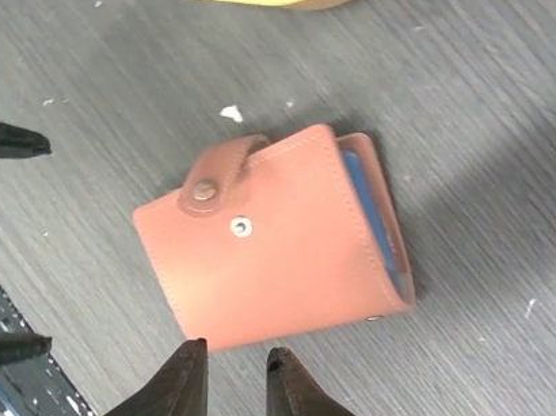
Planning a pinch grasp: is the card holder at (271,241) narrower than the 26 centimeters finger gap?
Yes
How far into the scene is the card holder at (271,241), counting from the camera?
Around 23.7 centimeters
